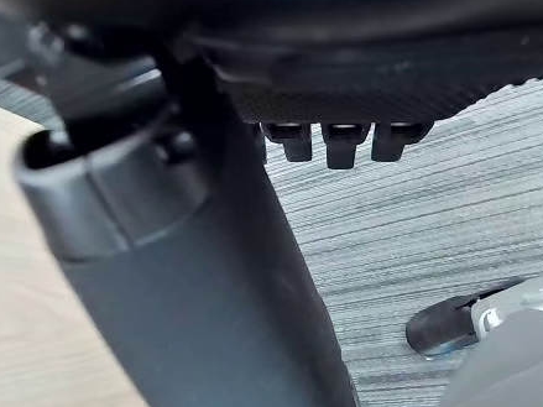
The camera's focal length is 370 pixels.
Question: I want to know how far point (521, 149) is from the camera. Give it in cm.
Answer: 53.0 centimetres

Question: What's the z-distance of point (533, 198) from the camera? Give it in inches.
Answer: 20.0 inches

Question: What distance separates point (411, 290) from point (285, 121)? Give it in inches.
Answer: 21.8 inches

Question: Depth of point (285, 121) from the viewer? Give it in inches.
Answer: 3.0 inches

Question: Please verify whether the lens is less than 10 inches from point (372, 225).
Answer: no

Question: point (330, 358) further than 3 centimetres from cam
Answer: yes

